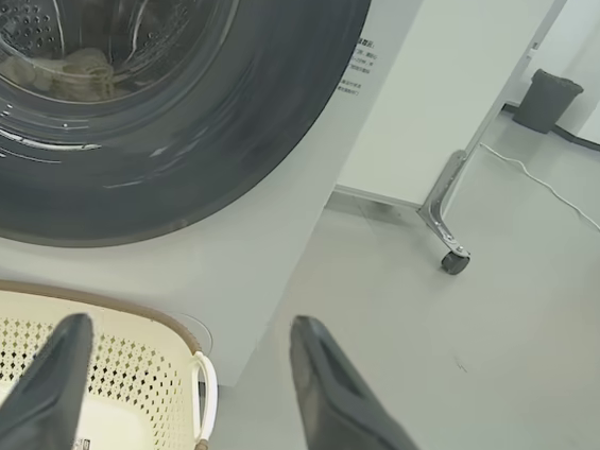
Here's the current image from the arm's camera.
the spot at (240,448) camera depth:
63 cm
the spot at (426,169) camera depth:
138 cm
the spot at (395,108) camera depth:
126 cm
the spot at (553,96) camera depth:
364 cm
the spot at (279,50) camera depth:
42 cm
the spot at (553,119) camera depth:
370 cm
